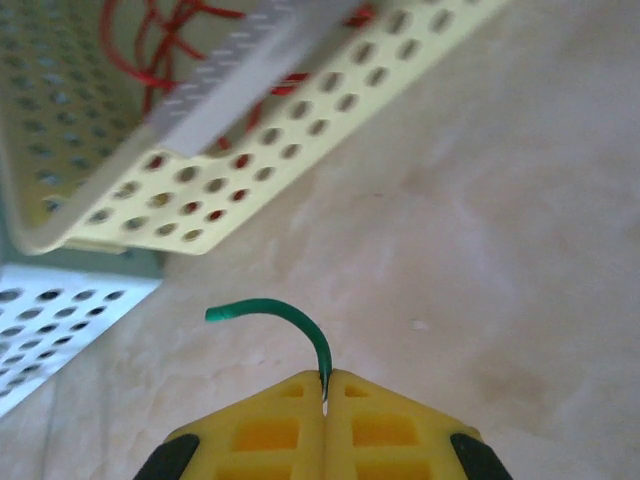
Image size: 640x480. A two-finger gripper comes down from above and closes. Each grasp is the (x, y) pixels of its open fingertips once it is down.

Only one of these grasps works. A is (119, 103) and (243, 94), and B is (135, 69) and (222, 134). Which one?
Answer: B

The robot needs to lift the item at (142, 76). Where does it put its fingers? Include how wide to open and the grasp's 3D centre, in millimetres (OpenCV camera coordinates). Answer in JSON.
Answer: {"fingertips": [[162, 123], [186, 74]], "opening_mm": 27, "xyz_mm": [-73, -72, 195]}

